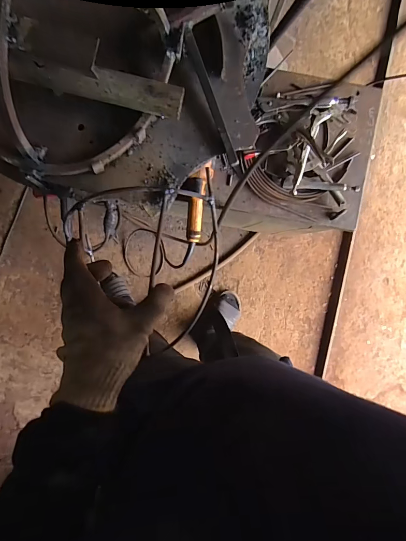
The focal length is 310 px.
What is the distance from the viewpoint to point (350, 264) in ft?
4.13

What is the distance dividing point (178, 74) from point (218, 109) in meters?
0.07

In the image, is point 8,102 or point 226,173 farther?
point 226,173

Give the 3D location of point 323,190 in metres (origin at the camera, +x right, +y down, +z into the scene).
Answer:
(0.266, -0.177, 0.691)

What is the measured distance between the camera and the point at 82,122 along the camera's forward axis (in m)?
0.36

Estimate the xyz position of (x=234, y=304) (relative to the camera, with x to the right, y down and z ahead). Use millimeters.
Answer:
(123, 133, 1217)

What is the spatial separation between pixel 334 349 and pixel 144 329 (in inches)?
45.98

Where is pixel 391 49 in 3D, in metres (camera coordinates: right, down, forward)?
(0.743, -0.871, 1.239)

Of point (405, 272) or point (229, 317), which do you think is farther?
point (405, 272)

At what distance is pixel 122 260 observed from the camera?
120.9 cm

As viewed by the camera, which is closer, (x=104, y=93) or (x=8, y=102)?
(x=8, y=102)

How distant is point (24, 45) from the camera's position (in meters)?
0.27

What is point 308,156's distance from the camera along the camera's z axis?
2.238ft

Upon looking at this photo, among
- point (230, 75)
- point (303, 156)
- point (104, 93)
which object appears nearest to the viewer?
point (104, 93)

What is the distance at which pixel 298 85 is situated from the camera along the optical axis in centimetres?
70.2

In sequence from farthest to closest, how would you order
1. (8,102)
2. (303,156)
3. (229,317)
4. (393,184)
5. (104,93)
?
(393,184), (229,317), (303,156), (104,93), (8,102)

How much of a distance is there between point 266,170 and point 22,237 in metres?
0.99

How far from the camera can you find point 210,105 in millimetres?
363

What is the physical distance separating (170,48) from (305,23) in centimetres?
123.4

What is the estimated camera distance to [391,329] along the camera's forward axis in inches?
53.00

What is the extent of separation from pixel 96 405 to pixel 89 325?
0.07 metres

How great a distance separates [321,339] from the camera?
1.27m

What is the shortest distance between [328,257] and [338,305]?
0.20 metres
